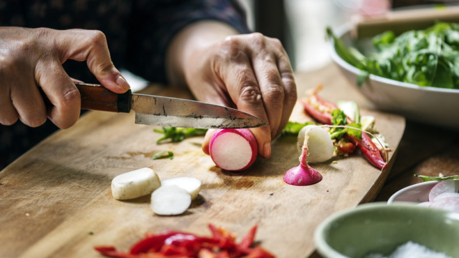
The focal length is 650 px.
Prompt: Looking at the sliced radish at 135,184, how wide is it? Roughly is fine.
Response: For the sliced radish at 135,184, the width is 2 cm.

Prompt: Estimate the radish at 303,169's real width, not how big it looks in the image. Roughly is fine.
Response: Measured across, the radish at 303,169 comes to 3 cm.

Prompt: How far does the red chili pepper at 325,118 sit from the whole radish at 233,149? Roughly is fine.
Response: The distance from the whole radish at 233,149 to the red chili pepper at 325,118 is 13 cm.

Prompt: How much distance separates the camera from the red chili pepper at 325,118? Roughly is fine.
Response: The range from the camera to the red chili pepper at 325,118 is 64 cm.

